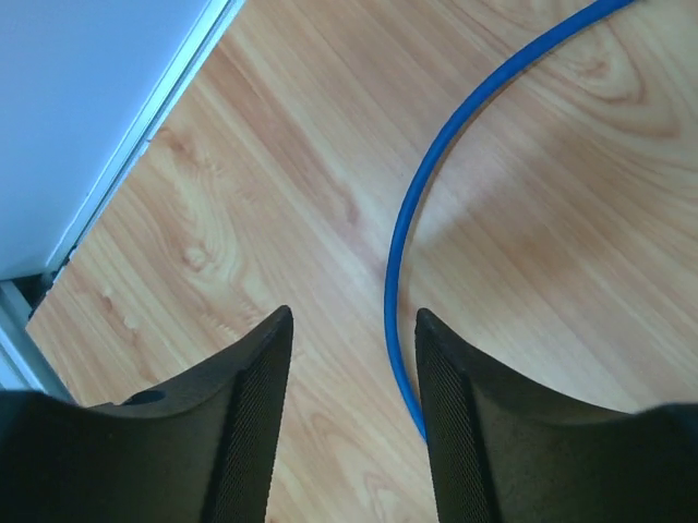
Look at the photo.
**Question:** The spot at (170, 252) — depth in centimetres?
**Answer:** 25.1 cm

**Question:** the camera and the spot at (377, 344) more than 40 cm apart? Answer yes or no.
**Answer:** No

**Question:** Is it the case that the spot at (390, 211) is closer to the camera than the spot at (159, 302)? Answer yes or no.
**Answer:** Yes

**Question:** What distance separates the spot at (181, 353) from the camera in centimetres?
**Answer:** 26.2 cm

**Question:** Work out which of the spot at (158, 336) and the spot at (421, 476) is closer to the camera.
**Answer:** The spot at (421, 476)

